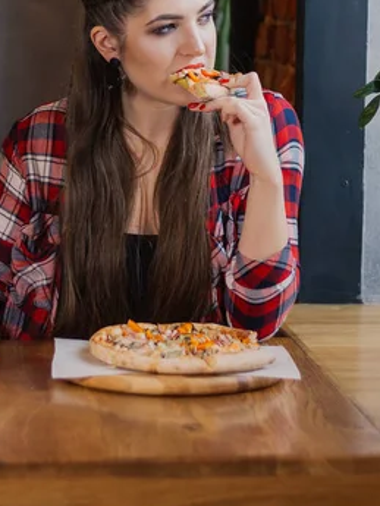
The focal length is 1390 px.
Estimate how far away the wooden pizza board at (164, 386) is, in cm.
187.6
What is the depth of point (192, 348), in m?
1.961
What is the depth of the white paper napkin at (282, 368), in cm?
198.4
